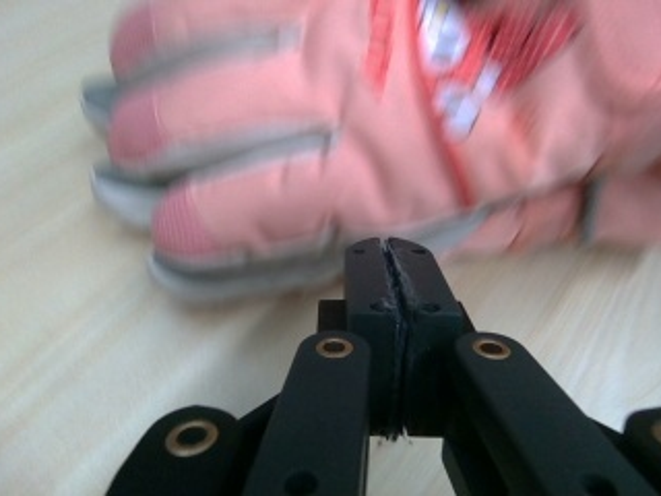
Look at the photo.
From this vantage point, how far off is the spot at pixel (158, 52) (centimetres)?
Looks like 13.5 centimeters.
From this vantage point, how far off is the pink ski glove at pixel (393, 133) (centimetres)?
Looks like 11.5 centimeters.
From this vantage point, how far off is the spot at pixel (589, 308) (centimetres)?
Looks like 16.6 centimeters.
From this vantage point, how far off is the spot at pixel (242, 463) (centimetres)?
Looks like 5.7 centimeters.
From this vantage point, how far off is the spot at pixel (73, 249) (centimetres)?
Looks like 17.7 centimeters.
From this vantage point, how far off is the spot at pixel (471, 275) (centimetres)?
Looks like 17.2 centimeters.
